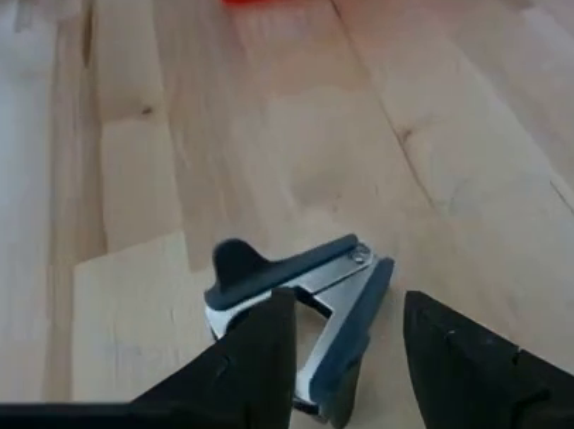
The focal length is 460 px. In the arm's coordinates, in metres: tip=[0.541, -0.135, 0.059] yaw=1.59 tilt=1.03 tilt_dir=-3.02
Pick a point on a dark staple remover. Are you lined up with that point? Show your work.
Dark staple remover: at (291, 275)
Spot straight below the gripper: (359, 347)
Error right in the image ≈ -0.019 m
Error up in the image ≈ 0.022 m
Image right, in the arm's axes = (cos(yaw), sin(yaw)) = (cos(1.59), sin(1.59)) = (-0.019, 1.000)
Image up, in the arm's axes = (-sin(yaw), cos(yaw)) = (-1.000, -0.019)
Move = error right · image right + error up · image up = -0.019 · (-0.019, 1.000) + 0.022 · (-1.000, -0.019) = (-0.022, -0.019) m
New position = tip + move = (0.541, -0.135) + (-0.022, -0.019) = (0.519, -0.154) m
Length of the move = √((-0.022)² + (-0.019)²) = 0.029 m
Lined up (within 0.02 m)? 0.029 ≥ 0.02, so no
